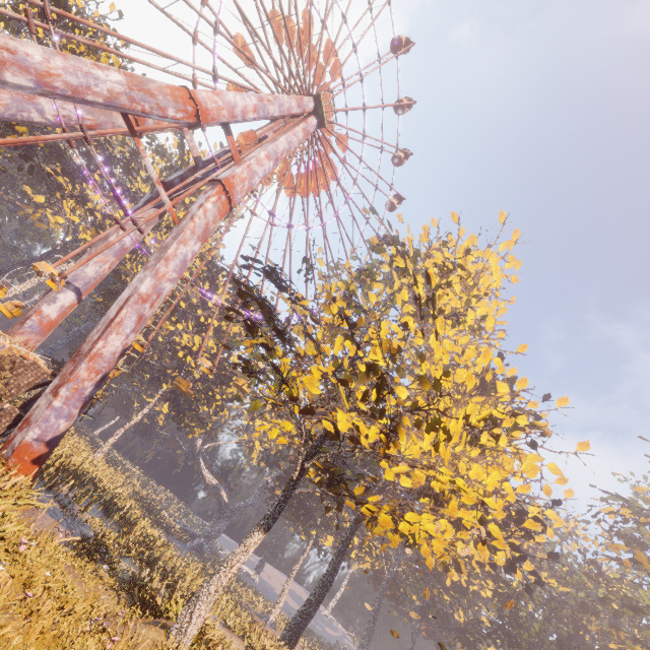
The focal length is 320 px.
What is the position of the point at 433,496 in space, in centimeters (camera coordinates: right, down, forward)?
(397, 627, 1191)

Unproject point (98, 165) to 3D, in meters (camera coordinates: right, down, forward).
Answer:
(-12.71, -8.96, 18.20)

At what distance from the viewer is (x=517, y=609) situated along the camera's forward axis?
36906 mm

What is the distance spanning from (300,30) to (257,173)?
474 inches

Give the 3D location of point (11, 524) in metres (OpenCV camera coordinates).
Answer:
(-8.49, 5.41, 8.80)

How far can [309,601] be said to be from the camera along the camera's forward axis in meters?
22.5

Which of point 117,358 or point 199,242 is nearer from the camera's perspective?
point 117,358

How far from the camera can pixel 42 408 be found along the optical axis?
509 inches

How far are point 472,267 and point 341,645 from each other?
268 ft

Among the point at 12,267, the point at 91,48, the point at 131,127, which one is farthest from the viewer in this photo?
the point at 12,267

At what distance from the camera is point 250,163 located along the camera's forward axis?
19.6m

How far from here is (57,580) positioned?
8773mm

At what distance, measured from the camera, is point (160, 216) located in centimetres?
2156

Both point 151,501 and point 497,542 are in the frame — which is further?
point 151,501

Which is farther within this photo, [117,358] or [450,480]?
[117,358]

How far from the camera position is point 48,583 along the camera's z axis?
8266mm

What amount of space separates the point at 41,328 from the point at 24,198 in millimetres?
56597

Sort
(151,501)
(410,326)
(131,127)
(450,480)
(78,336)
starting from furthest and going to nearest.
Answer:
(78,336) > (151,501) > (131,127) > (410,326) > (450,480)

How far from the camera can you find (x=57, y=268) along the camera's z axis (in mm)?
45562

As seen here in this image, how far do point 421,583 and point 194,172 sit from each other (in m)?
57.3

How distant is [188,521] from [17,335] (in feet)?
206

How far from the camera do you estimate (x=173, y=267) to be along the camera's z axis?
16.1 m

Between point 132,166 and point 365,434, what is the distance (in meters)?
55.2
